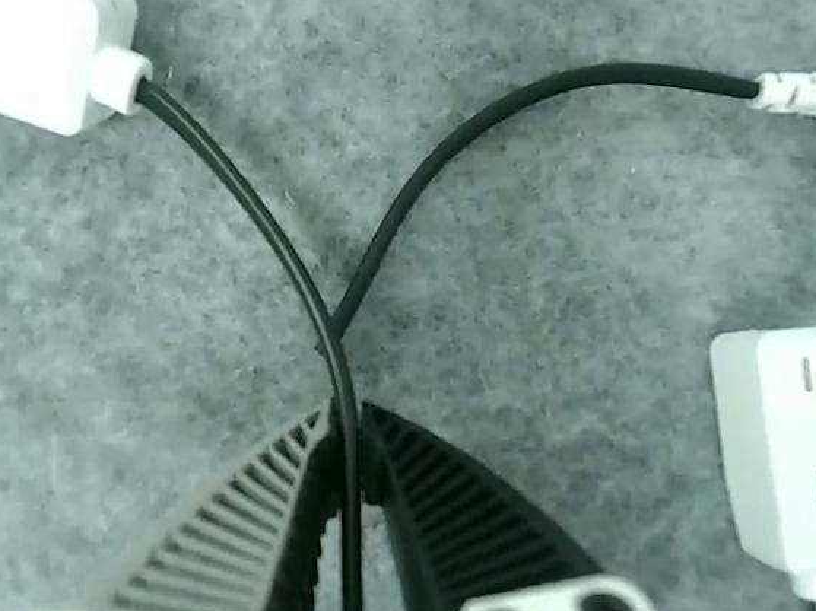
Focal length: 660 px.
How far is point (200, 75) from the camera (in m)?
0.145
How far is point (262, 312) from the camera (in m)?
0.141
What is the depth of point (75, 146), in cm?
14.0
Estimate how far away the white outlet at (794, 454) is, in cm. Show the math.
Actual size ≈ 5.7 cm
Endpoints: (794, 328), (794, 592)
Apparent size = 592 - 328 = 264 px
Distance = focal length × actual size / apparent size = 660 × 5.7 / 264 = 14.2 cm
